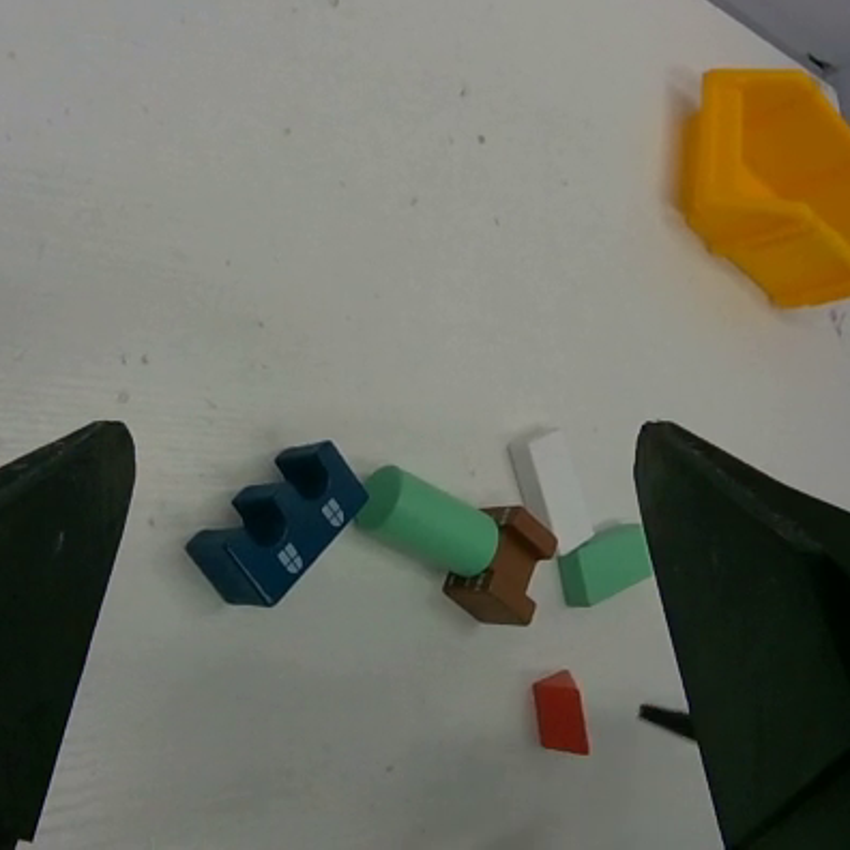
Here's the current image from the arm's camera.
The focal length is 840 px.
### Should a gripper that must stay clear of the blue block located at (x=252, y=561) avoid moving left from the white block located at (x=544, y=464), as seen by the camera?
(A) no
(B) yes
(B)

### To carry the green cylinder located at (x=419, y=518) over to the blue block located at (x=252, y=561), should the arm head toward the left side of the frame?
(A) yes
(B) no
(A)

### Is the sign of range_to(the white block located at (x=544, y=464)) minus range_to(the blue block located at (x=252, y=561)) positive or negative?
(A) positive
(B) negative
(A)

